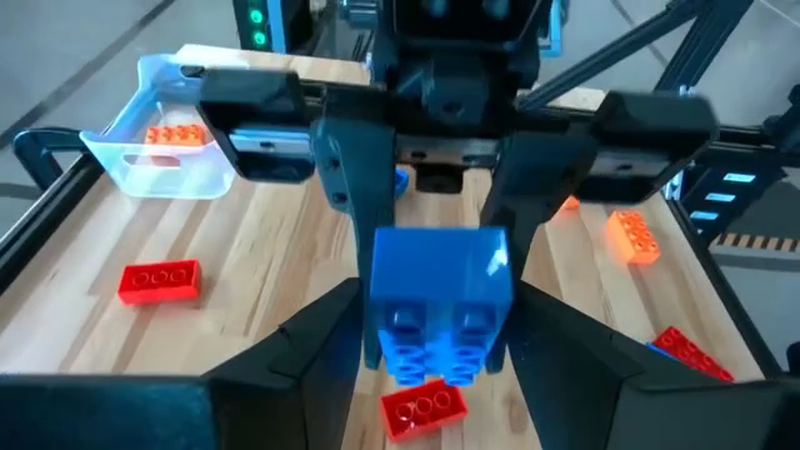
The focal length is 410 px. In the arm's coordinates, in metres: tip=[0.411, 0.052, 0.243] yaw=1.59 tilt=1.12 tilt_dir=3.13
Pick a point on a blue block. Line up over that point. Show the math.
Blue block: pixel (436, 294)
Going straight down, the gripper lands at: (440, 299)
Gap right in the image ≈ -0.004 m
Gap up in the image ≈ -0.012 m
Image right, in the arm's axes = (cos(yaw), sin(yaw)) = (cos(1.59), sin(1.59)) = (-0.019, 1.000)
Image up, in the arm's axes = (-sin(yaw), cos(yaw)) = (-1.000, -0.019)
Move = gap right · image right + gap up · image up = -0.004 · (-0.019, 1.000) + (-0.012) · (-1.000, -0.019) = (0.012, -0.004) m
New position = tip + move = (0.411, 0.052) + (0.012, -0.004) = (0.423, 0.048) m
Distance to move = √(0.012² + (-0.004)²) = 0.013 m
Lined up already (within 0.02 m)? 0.013 < 0.02, so yes
